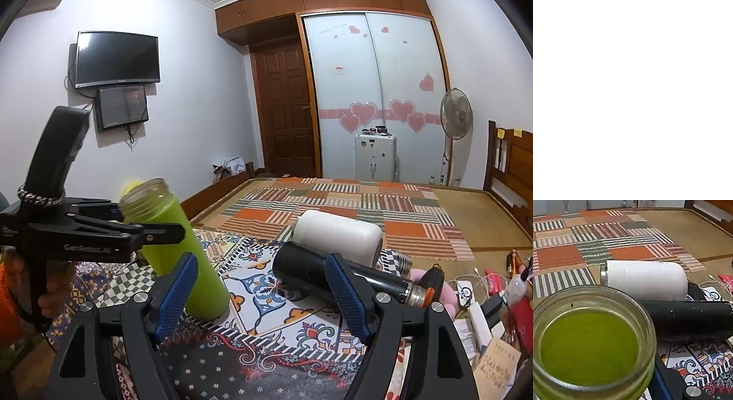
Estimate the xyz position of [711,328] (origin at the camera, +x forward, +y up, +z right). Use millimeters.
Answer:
(297, -42, 119)

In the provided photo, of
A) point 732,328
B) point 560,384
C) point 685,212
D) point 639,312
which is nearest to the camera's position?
point 560,384

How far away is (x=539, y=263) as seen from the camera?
30.27 inches

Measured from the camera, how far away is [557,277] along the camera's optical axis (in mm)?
712

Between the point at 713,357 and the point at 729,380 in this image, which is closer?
the point at 729,380

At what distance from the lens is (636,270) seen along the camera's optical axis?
31.7cm

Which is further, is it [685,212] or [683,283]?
[685,212]

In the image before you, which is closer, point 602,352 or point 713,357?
point 602,352

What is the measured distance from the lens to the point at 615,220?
1205 mm

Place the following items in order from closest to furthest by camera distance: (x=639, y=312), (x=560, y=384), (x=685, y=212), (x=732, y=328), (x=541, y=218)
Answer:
1. (x=560, y=384)
2. (x=639, y=312)
3. (x=732, y=328)
4. (x=541, y=218)
5. (x=685, y=212)

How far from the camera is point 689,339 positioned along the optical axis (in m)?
0.303

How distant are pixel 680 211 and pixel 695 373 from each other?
61.97 inches

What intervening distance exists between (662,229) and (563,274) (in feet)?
2.329

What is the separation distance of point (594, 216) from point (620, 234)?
307 mm

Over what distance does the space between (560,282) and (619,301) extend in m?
0.638

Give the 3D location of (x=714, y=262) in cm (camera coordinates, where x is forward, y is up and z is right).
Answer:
(97.5, 18.1, 41.2)

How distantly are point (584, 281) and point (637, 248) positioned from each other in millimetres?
351

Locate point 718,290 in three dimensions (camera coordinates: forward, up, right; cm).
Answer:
(78.2, 3.7, 34.0)

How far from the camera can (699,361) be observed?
301mm

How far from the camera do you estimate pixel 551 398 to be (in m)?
0.074

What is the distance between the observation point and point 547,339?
0.306 feet

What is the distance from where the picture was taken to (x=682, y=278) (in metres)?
0.328
